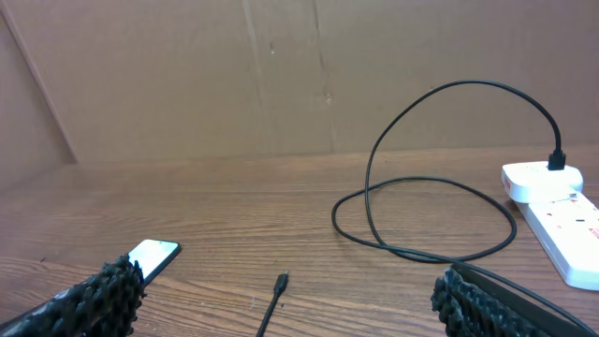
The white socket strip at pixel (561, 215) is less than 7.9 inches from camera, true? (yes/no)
no
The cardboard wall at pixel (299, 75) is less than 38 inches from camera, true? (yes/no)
yes
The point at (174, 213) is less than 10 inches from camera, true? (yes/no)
no
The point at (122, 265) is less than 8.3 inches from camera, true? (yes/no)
yes
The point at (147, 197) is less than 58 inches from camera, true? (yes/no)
yes
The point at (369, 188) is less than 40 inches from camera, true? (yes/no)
yes
